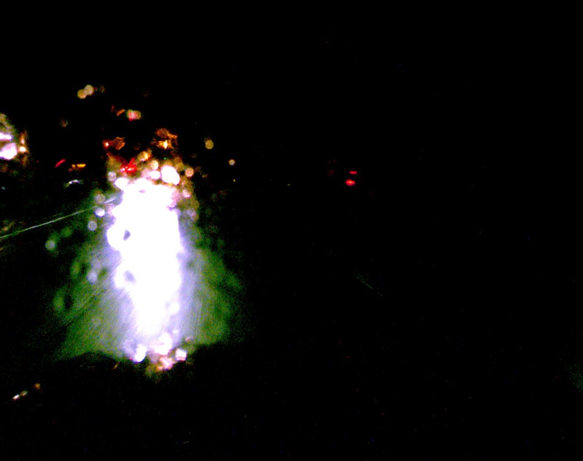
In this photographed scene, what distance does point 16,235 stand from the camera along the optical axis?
11384 mm

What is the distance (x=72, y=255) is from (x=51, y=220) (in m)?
7.36

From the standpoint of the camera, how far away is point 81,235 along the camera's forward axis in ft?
36.9

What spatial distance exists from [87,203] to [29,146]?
1817 centimetres

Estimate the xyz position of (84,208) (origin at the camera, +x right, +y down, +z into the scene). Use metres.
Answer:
(-10.92, -1.04, 21.99)

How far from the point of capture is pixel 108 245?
963 centimetres

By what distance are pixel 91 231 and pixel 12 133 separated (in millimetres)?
27298

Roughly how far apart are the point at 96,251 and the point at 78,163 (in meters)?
49.7

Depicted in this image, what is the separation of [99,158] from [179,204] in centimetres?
747

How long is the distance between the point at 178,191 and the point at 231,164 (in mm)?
20581

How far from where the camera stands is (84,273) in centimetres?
673

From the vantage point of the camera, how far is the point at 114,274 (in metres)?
6.75

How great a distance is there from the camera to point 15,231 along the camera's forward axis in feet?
39.6

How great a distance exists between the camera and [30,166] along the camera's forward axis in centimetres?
3500

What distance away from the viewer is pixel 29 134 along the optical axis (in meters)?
34.6

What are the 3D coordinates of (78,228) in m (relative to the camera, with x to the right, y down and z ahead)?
(-6.30, 0.01, 12.39)

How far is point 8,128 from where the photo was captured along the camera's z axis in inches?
1255

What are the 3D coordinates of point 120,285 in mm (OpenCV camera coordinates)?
(-2484, 791, 6267)
